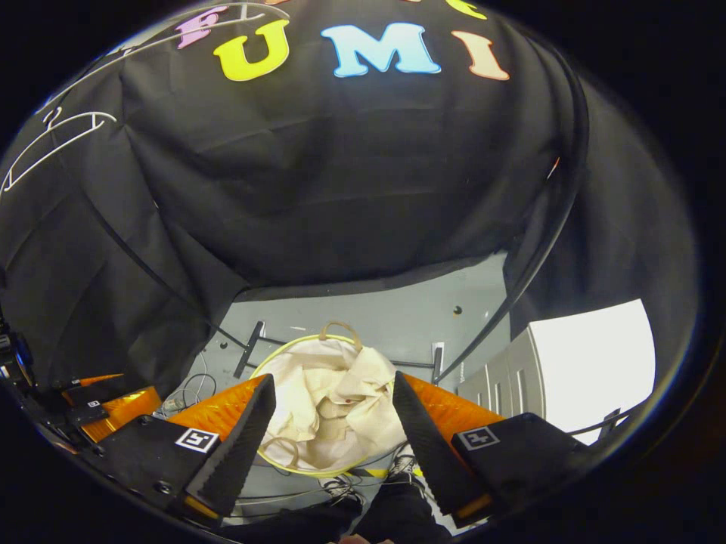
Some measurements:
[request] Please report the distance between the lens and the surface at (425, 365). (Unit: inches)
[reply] The depth is 37.5 inches.
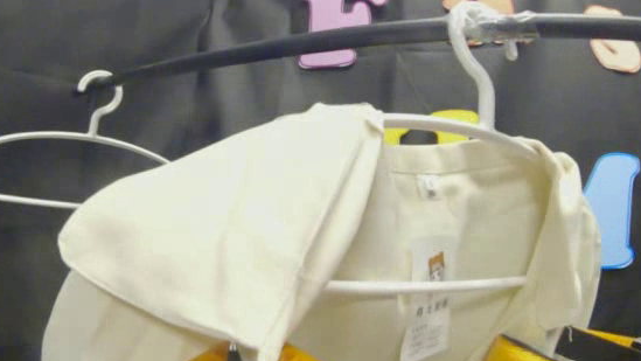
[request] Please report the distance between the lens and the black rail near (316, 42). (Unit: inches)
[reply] The depth is 11.3 inches.
